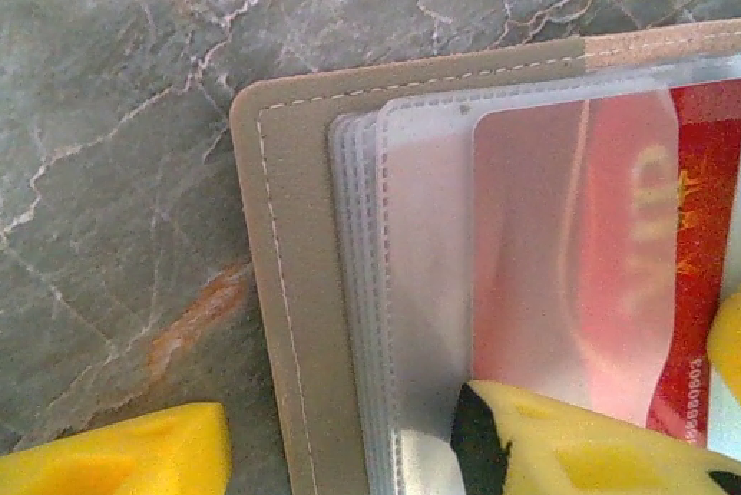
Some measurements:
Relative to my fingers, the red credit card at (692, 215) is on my right.
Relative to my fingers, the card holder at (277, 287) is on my left.
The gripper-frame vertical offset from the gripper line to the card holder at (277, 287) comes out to 20mm up.
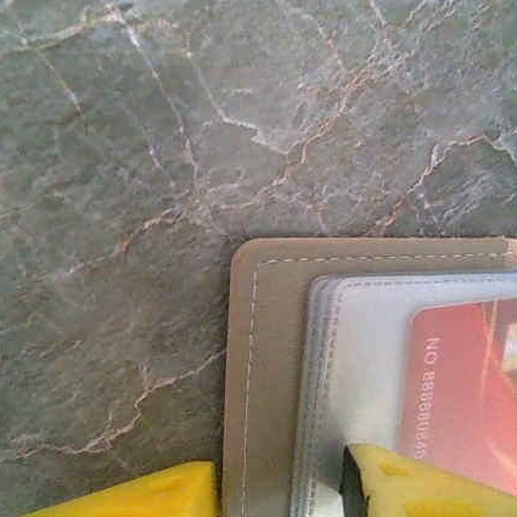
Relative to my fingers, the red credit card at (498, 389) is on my right.
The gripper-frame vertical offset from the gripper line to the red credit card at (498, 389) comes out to 8mm up.
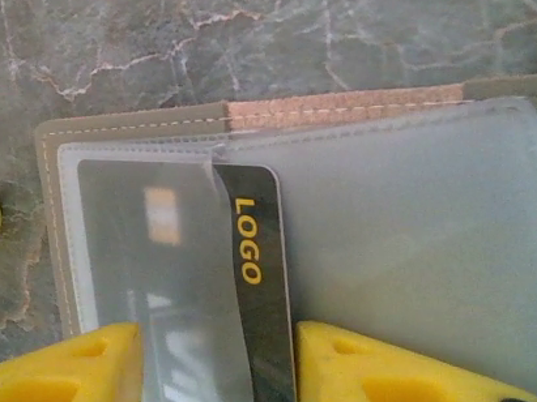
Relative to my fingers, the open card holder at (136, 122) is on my left.
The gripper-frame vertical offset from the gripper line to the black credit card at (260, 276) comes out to 9mm up.
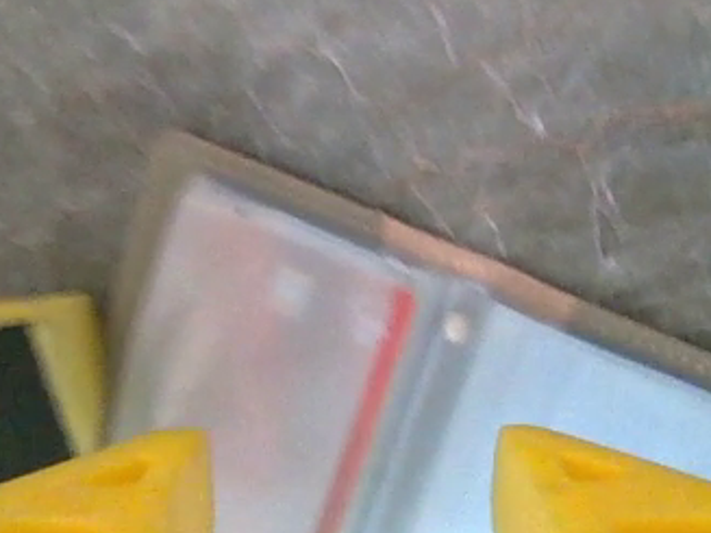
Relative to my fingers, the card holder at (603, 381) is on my right.
